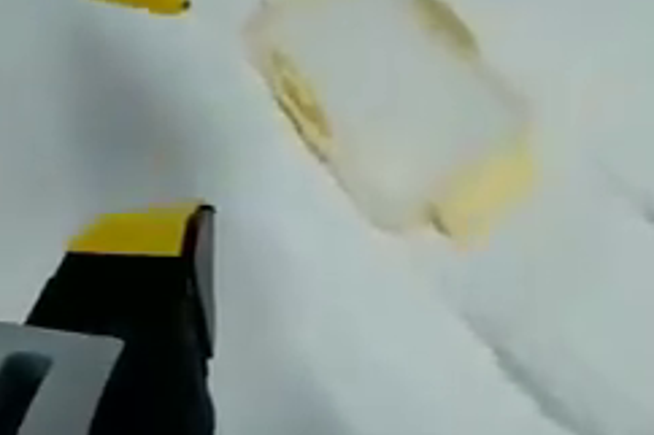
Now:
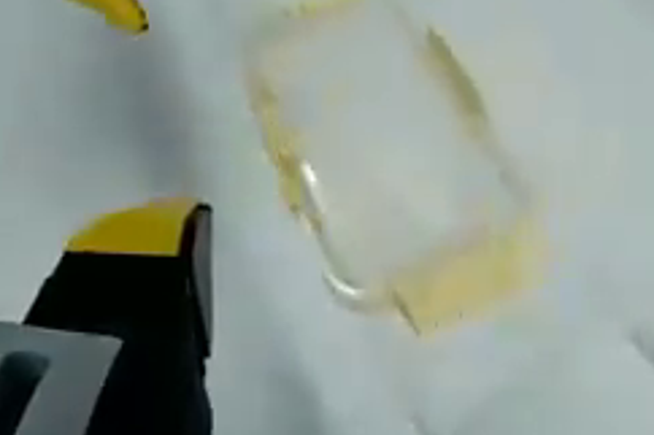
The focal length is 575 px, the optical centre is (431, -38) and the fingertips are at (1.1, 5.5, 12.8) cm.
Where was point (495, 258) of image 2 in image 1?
[508, 166]
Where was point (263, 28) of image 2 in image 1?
[261, 8]
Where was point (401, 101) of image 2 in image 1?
[400, 49]
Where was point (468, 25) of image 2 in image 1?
out of view
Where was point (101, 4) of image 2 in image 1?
out of view
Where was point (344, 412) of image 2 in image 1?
[387, 326]
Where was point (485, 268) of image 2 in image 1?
[500, 176]
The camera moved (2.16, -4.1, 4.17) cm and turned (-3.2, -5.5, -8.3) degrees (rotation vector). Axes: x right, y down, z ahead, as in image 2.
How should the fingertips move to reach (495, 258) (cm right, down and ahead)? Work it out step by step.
Match in image 1: (508, 166)
Lens distortion: too large to triangulate
Depth ≈ 23.6 cm
Right of the camera ≈ 3.0 cm
Down from the camera ≈ 13.5 cm
From the fingertips = (right, down, depth) − fingertips = (3.0, 13.5, 23.6) − (1.1, 5.5, 12.8) = (1.9, 8.0, 10.8) cm
If I closed now, would that point be between the fingertips? no
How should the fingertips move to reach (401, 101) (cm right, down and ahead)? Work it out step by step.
Match in image 1: (400, 49)
Lens distortion: small
Without the rotation = (400, 49) rotated by (3.2, 5.5, 8.3) degrees = (445, 15)
Parallax in y = 15 − 101 = -86 px
Pixels from centre = 15 − (-38) = 53 px
Depth = (focal length × move down − pixels from centre × move ahead) / parallax = (575 × (-4.1) − 53 × 4.17) / (-86) = (-2357.5 − 221.01) / (-86) = -2578.51 / (-86) = 30.0 cm
Right of the camera ≈ -1.6 cm
Down from the camera ≈ 7.4 cm
From the fingertips = (right, down, depth) − fingertips = (-1.6, 7.4, 30.0) − (1.1, 5.5, 12.8) = (-2.7, 1.9, 17.2) cm
If I closed now, would that point be between the fingertips? no
